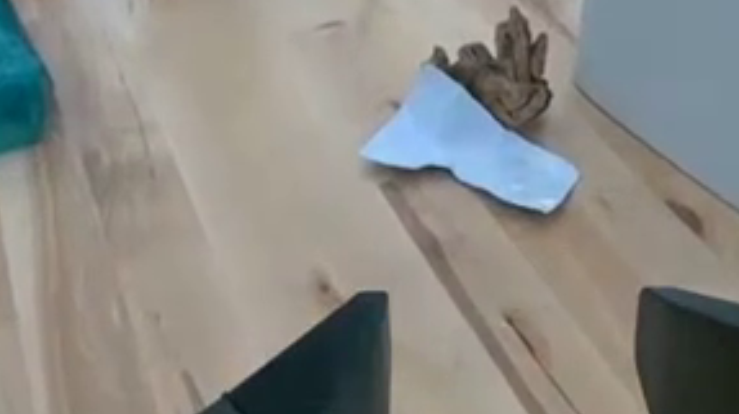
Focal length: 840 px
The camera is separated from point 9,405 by 34 centimeters.
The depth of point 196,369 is 36 centimeters.
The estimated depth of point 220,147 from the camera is 46 centimeters.
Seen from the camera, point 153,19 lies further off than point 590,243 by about 14 centimeters.
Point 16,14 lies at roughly 53 centimeters from the camera.
